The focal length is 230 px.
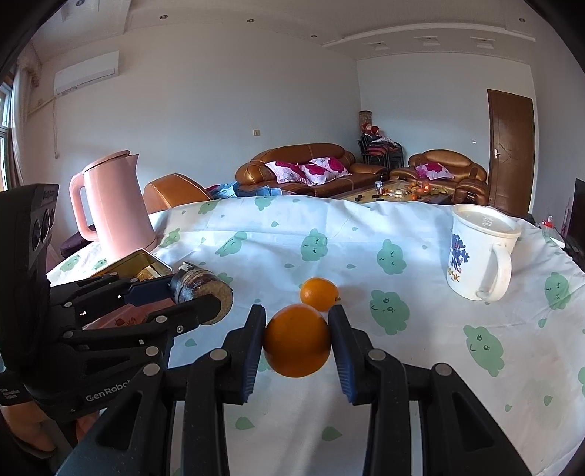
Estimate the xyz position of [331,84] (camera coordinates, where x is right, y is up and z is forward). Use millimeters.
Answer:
(674, 2752, 3358)

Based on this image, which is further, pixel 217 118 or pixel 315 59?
pixel 315 59

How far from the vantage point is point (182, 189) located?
1.317m

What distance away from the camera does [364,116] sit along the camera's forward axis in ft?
13.092

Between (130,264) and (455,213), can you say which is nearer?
(455,213)

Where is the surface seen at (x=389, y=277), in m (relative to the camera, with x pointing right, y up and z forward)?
(0.125, -0.049, 0.272)

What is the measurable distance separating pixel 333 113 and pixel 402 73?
1666mm

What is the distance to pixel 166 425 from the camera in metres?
0.045

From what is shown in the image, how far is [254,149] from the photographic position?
111.72 inches

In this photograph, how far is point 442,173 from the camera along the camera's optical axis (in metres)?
2.613

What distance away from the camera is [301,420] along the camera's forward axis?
0.400 feet

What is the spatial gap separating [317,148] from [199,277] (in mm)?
3372

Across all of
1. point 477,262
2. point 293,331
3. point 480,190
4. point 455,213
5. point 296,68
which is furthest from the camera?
point 296,68

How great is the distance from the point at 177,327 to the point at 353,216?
312 mm

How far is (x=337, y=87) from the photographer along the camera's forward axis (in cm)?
347.4

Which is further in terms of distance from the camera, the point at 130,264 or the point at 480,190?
the point at 480,190

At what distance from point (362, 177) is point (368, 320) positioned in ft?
10.055

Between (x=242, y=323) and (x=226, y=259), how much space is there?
157mm

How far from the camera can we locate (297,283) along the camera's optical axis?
27.8 centimetres

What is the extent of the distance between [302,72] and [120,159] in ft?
11.911

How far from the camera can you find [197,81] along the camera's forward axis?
2.068m

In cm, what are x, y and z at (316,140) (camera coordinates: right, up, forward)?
(39.0, 159.3, 347.0)

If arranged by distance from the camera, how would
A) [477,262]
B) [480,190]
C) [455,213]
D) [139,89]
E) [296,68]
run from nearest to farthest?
[477,262], [455,213], [139,89], [480,190], [296,68]
